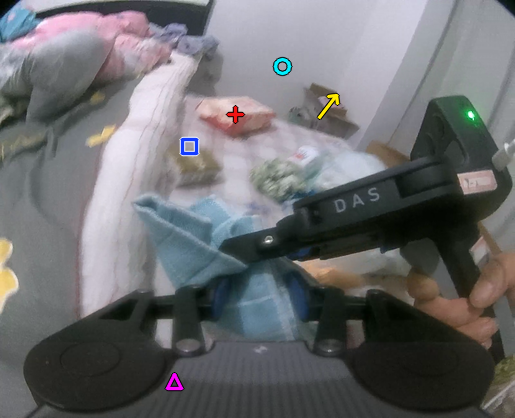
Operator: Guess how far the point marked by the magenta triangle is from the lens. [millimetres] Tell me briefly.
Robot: Depth: 44 millimeters.
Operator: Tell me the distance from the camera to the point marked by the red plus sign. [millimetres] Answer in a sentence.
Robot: That's 467 millimeters.
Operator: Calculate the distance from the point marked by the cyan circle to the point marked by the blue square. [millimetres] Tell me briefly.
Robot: 1736 millimeters or so.
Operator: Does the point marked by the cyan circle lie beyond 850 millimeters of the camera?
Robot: Yes.
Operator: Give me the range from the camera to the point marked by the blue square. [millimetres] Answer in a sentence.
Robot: Its depth is about 402 millimeters.
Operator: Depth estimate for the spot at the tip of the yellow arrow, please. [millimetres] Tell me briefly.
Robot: Roughly 1878 millimeters from the viewpoint.
